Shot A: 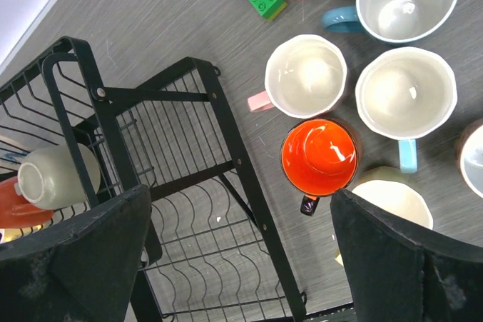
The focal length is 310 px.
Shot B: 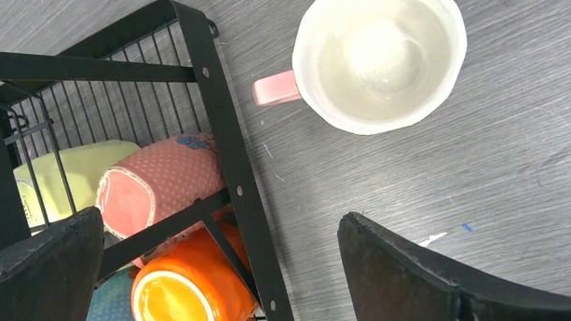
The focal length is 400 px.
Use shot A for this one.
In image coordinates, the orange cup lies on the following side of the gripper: right.
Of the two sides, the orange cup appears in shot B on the left.
